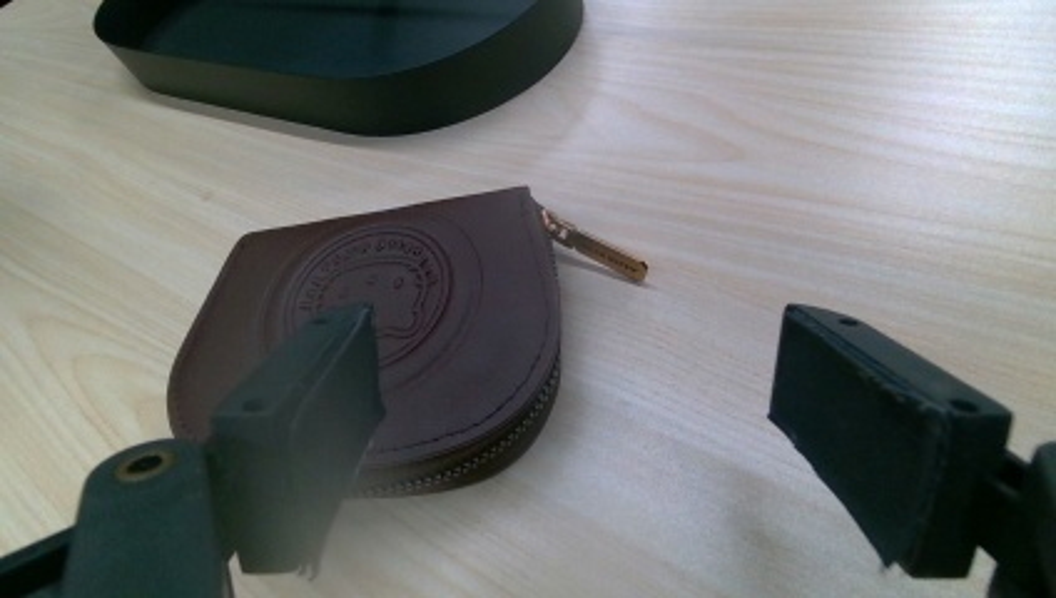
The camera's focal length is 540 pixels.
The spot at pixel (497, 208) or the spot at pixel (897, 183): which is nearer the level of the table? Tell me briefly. It's the spot at pixel (897, 183).
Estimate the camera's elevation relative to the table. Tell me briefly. It's 0.141 m up.
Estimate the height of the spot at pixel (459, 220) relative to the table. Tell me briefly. Its height is 0.025 m.
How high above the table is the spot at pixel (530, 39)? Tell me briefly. It's 0.019 m up.
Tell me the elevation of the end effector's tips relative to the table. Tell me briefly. The tips are 0.044 m up.
